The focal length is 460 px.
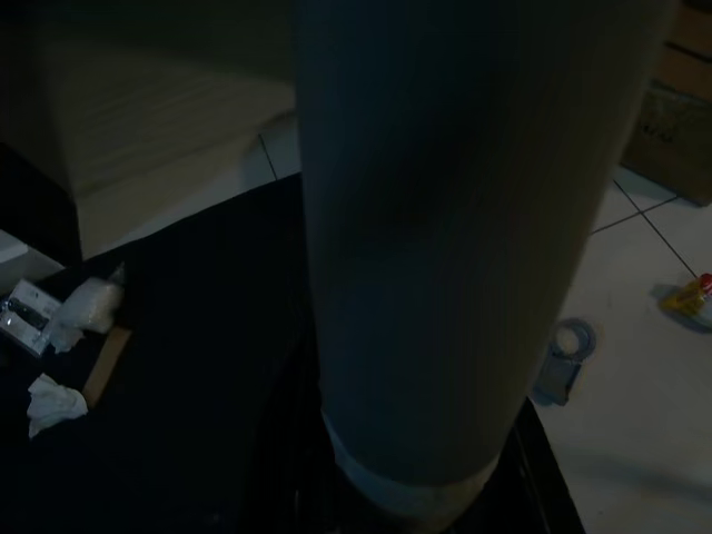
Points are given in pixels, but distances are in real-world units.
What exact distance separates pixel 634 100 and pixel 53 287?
105.9 cm

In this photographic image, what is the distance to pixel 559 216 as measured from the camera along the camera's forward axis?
4.6 centimetres

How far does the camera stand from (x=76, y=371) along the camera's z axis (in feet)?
2.713

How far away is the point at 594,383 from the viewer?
67.6 cm

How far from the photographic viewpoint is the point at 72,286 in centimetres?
89.1

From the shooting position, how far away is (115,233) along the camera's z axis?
36.57 inches

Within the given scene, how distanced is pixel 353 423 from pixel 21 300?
1042 mm

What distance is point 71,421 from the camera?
2.586ft

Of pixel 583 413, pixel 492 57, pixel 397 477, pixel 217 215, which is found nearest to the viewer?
pixel 492 57

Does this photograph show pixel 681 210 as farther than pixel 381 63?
Yes

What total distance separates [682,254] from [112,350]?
1020mm

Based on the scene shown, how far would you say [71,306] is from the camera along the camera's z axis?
829 millimetres

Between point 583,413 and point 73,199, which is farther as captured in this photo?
point 73,199

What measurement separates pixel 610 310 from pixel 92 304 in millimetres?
898

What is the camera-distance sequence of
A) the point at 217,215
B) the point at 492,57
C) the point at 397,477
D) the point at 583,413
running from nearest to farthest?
the point at 492,57 → the point at 397,477 → the point at 583,413 → the point at 217,215

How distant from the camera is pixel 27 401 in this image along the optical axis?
81.8 centimetres

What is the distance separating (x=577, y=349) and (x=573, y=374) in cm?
4.1

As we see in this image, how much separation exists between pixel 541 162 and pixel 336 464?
0.052 m

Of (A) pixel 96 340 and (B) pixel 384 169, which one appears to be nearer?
(B) pixel 384 169

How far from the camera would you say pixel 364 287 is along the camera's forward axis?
54 mm

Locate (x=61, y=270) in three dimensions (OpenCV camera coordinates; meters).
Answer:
(-0.587, 0.007, 0.914)

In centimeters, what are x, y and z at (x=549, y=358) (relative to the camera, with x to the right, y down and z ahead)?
(31.4, 14.5, 70.0)

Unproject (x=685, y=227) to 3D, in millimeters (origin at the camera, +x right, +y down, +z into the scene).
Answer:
(583, -69, 760)
